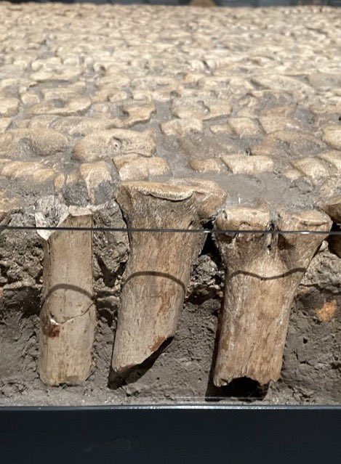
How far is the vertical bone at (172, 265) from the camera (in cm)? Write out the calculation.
Edge pixels: (130, 180), (123, 378)
Real span ≈ 10.1 cm
Span in pixels = sqrt((130 - 123)^2 + (378 - 180)^2) = 198 px
Focal length ≈ 660 px
Distance from the camera = focal length * real span / span in pixels = 660 * 10.1 / 198 = 33.7 cm
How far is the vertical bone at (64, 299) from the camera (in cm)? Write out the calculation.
Edge pixels: (71, 215), (67, 384)
Real span ≈ 8.8 cm
Span in pixels = sqrt((71 - 67)^2 + (384 - 215)^2) = 169 px
Distance from the camera = focal length * real span / span in pixels = 660 * 8.8 / 169 = 34.4 cm
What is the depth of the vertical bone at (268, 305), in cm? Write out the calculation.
Edge pixels: (278, 217), (278, 377)
Real span ≈ 8.2 cm
Span in pixels = 377 - 217 = 160 px
Distance from the camera = focal length * real span / span in pixels = 660 * 8.2 / 160 = 33.8 cm
